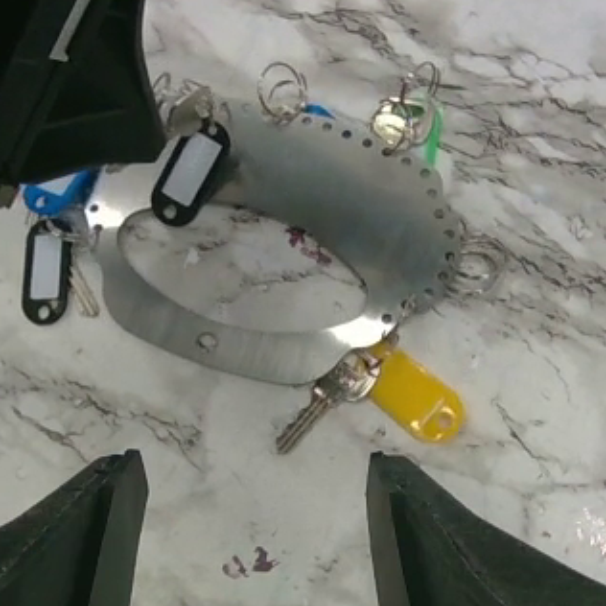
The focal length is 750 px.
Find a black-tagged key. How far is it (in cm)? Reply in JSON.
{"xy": [186, 183], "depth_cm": 32.7}
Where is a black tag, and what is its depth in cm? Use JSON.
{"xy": [46, 273], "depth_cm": 33.7}
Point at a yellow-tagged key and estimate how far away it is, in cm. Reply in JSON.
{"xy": [409, 390], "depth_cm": 29.6}
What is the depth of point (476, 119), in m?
0.319
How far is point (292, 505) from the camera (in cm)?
29.6
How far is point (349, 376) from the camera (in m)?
0.303
